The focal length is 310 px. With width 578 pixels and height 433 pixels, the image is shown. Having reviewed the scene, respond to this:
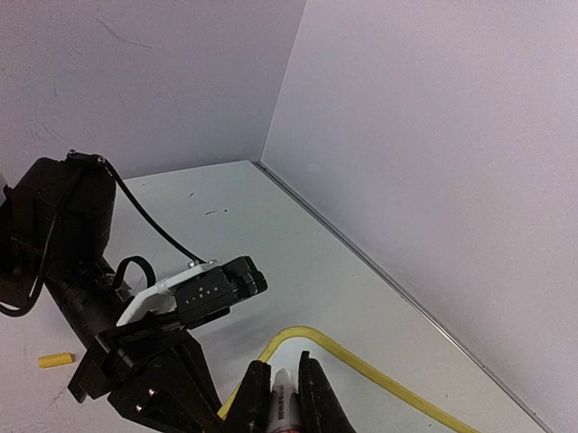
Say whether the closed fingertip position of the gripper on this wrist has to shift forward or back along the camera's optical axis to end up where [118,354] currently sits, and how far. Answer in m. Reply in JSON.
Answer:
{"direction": "forward", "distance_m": 0.054}

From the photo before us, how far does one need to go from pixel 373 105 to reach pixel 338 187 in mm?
183

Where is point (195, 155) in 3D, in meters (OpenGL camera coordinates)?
(-0.192, 0.138, -0.662)

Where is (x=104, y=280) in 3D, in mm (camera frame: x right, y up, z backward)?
(-128, -45, -196)

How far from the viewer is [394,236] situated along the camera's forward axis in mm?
549

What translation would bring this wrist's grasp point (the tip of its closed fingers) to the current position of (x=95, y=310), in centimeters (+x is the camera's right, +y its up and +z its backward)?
(-13.1, -1.3, -8.7)

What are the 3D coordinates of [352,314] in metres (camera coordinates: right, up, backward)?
(0.106, -0.146, -0.446)

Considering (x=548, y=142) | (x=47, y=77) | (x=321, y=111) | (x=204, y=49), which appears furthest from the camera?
(x=321, y=111)

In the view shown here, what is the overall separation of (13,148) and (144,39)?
0.961ft

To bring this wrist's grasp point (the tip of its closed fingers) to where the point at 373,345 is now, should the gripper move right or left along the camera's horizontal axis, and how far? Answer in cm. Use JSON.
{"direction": "right", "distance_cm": 12.8}

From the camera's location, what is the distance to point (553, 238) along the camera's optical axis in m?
0.330

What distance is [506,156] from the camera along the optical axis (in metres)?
0.368

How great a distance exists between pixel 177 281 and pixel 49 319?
267 millimetres

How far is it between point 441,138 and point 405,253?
0.214 metres

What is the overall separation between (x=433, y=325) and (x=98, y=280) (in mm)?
502

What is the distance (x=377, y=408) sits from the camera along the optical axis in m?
0.143

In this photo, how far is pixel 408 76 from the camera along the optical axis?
18.03 inches

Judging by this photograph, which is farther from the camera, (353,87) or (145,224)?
(353,87)

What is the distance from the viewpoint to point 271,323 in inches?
15.57

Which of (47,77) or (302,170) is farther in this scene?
(302,170)

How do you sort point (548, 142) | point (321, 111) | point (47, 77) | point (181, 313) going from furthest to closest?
point (321, 111) > point (47, 77) > point (548, 142) > point (181, 313)

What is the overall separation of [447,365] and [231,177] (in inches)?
21.72

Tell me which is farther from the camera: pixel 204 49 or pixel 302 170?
pixel 302 170

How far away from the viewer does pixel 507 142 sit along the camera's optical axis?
1.190 ft

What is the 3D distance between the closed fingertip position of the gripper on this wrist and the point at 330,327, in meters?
0.345

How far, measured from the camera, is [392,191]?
20.99 inches

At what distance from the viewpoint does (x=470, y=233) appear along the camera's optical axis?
0.434 m
